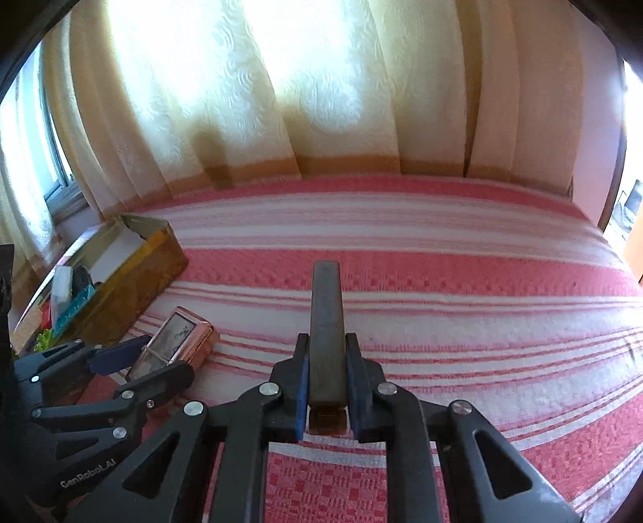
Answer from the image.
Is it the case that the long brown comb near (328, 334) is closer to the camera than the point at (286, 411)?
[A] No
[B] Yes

A

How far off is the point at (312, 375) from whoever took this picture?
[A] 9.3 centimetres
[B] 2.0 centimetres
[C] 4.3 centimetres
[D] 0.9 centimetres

A

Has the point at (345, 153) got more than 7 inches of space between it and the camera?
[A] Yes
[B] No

A

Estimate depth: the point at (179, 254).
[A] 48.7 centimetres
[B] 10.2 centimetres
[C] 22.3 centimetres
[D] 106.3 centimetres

C

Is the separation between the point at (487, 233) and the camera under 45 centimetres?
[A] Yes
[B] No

A

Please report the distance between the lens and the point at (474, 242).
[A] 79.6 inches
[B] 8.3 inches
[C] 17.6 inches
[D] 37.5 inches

B

